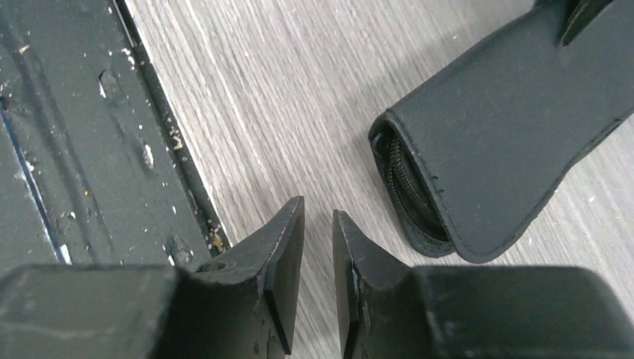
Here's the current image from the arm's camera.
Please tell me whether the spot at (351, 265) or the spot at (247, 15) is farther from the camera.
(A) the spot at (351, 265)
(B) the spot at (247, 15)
B

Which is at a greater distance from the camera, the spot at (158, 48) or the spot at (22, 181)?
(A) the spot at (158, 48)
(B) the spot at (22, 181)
A

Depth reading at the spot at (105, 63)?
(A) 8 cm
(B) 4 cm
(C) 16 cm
C

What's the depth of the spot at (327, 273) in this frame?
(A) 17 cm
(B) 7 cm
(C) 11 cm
A

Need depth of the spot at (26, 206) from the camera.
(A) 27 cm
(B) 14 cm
B

